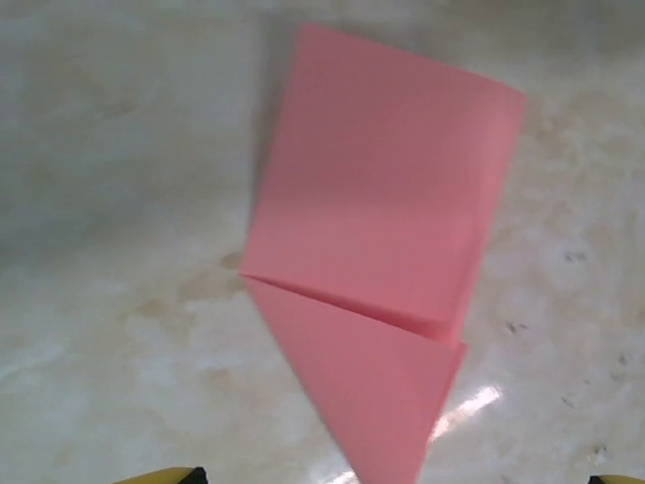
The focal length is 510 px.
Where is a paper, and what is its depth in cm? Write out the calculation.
Position in the image: (377, 244)
Edges: (322, 422), (414, 55)
Size in pixels = √((414 - 322)² + (422 - 55)²) = 378 px
True size ≈ 15.5 cm
Distance from the camera = focal length · true size / size in pixels = 510 · 15.5 / 378 = 20.9 cm
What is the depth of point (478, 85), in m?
0.185
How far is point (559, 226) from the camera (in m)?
0.272
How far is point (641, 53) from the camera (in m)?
0.290
